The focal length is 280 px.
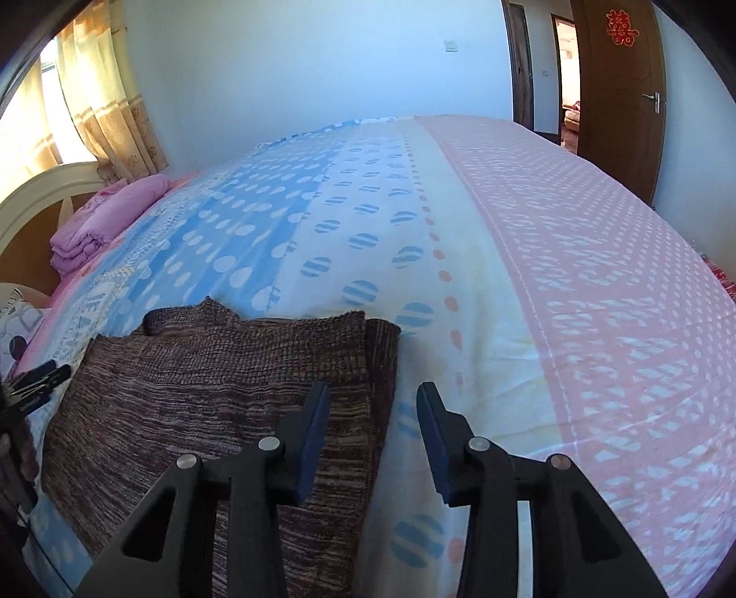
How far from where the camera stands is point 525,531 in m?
0.094

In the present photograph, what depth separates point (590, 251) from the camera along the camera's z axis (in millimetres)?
222

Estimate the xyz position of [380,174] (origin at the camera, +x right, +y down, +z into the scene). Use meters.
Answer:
(0.015, -0.232, 0.415)

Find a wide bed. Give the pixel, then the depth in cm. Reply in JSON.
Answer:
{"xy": [575, 276], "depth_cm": 20.3}

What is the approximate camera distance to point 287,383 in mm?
166

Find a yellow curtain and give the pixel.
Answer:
(106, 101)

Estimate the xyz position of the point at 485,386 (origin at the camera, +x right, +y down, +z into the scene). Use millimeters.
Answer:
(69, 42, 157)

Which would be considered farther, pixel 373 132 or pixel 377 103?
pixel 377 103

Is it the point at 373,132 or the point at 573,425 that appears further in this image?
the point at 373,132

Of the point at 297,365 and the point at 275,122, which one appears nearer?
the point at 297,365

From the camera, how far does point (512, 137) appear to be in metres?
0.559

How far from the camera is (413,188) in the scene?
1.164 ft

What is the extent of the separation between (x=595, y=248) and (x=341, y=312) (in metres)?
0.272

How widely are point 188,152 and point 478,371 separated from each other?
7.733 feet

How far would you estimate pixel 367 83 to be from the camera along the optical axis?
1.369 m

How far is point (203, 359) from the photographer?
194 mm

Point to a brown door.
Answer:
(621, 92)

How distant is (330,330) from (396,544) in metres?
0.134

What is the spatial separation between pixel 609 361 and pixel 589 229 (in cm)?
19.3

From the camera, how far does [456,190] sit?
0.337m
